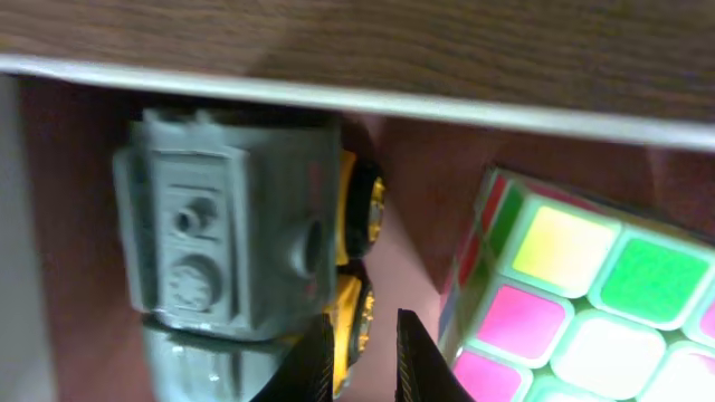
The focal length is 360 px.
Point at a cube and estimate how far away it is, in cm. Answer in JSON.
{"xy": [609, 352], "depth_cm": 7.7}
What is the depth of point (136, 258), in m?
0.08
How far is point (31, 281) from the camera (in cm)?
8.0
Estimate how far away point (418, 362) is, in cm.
6.7
